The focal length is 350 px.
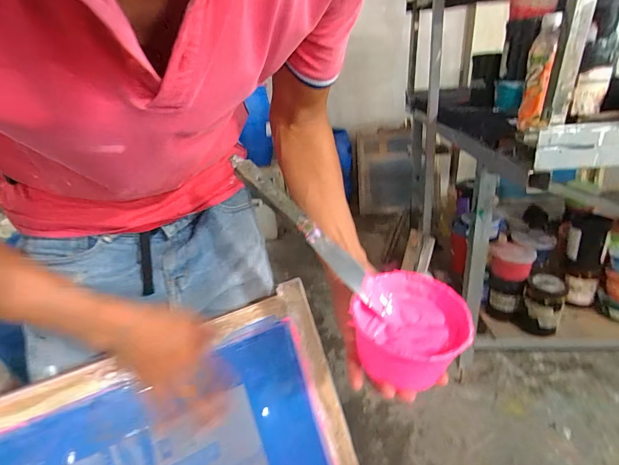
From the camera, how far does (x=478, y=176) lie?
80.1 cm

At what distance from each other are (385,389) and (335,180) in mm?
256

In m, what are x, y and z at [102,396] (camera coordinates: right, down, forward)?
(-0.255, 0.202, 0.431)

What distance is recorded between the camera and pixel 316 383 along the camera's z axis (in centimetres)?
53.5

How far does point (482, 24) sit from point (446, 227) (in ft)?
3.196

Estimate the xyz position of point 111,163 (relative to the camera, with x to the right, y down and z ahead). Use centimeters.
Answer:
(-15.9, -5.5, 28.0)

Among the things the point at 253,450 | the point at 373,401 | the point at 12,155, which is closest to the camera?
the point at 12,155

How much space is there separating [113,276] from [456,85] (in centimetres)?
191.3

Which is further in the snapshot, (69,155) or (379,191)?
(379,191)

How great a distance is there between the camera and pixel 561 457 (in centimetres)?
88.2

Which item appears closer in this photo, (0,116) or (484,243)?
(0,116)

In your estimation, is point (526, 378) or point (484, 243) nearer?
point (484, 243)

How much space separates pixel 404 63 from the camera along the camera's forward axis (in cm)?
191.1

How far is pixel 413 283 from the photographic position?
1.279 ft

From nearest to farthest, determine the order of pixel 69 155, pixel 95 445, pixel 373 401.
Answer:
pixel 69 155 < pixel 95 445 < pixel 373 401

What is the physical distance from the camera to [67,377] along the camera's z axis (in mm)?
418

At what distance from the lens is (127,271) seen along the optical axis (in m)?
0.470

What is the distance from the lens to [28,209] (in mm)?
424

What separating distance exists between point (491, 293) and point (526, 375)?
10.44 inches

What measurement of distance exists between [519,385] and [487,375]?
0.325 feet

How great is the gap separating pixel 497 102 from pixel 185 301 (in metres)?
0.896

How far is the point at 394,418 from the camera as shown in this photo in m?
1.005

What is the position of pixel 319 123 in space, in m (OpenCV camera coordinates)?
(0.013, -0.142, 0.455)
